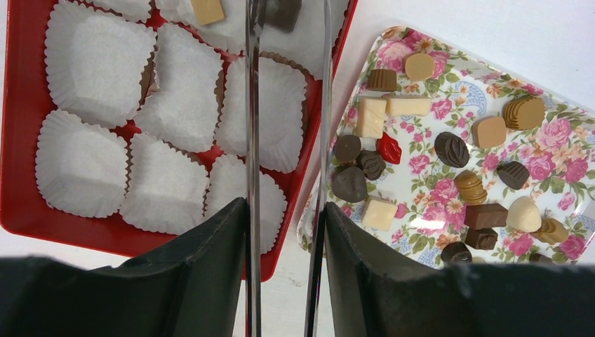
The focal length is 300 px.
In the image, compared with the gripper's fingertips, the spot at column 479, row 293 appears lower.
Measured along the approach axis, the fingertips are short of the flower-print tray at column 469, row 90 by 15.0 cm.
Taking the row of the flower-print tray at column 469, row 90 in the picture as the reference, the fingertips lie below it.
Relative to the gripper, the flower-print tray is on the right.
